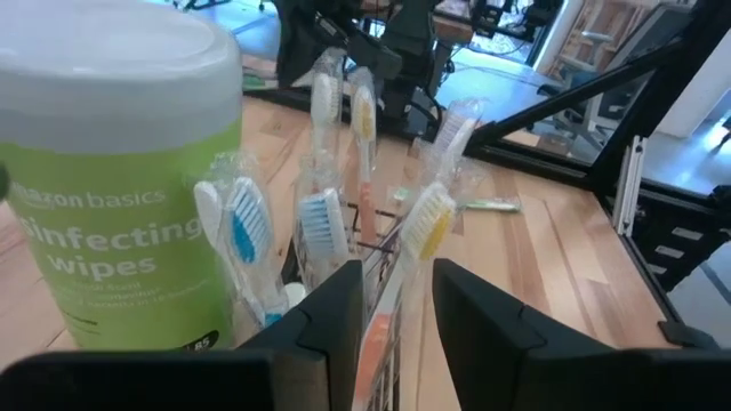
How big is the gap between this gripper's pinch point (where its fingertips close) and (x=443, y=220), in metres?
0.038

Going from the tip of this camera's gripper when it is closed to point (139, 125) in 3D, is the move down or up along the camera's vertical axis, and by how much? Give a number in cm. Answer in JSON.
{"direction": "up", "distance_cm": 5.0}

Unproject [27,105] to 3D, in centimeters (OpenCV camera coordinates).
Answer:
(-11.3, -3.4, 12.2)

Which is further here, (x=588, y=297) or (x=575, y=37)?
(x=575, y=37)

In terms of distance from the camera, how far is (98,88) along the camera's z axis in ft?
0.405

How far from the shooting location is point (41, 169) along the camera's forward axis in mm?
134

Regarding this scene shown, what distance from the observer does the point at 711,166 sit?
3146 millimetres

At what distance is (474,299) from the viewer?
3.02 inches

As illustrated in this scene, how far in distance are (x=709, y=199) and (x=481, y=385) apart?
785 mm

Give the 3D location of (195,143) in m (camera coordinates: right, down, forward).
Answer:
(-0.071, -0.027, 0.153)

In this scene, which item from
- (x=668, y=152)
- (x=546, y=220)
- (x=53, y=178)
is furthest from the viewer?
(x=668, y=152)

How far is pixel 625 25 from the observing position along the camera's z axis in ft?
11.360

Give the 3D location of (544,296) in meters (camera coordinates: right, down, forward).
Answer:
(0.187, 0.092, 0.390)

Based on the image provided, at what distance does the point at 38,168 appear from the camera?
134mm

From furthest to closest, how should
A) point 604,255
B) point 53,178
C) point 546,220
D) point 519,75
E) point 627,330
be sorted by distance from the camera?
point 519,75 → point 546,220 → point 604,255 → point 627,330 → point 53,178

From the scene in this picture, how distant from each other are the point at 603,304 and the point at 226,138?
419mm

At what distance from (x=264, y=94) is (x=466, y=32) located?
1308 mm

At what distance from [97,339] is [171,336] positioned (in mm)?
37

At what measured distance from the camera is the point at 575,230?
0.508m

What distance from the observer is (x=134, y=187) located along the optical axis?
0.483 ft

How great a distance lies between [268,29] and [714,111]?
4231 mm

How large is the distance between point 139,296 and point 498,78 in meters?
3.998

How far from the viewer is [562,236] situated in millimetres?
485

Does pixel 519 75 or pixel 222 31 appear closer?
pixel 222 31

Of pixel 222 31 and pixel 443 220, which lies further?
pixel 222 31

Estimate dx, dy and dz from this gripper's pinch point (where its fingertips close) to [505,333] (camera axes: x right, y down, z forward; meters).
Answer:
(0.014, 0.002, -0.046)

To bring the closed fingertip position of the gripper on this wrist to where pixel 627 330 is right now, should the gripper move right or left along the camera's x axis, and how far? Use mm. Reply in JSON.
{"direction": "right", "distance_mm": 257}
